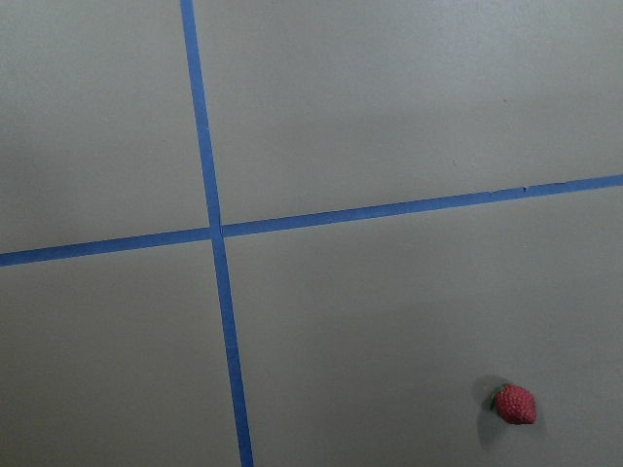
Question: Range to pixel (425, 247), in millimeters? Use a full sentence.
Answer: Looking through the camera, pixel (425, 247) is about 385 mm away.

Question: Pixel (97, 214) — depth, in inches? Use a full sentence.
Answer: The distance between the lens and pixel (97, 214) is 14.2 in.

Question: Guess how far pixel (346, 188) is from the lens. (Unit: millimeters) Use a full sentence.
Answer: The distance between the lens and pixel (346, 188) is 379 mm.

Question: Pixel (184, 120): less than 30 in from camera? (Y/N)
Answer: Y.

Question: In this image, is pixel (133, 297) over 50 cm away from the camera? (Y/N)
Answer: N.

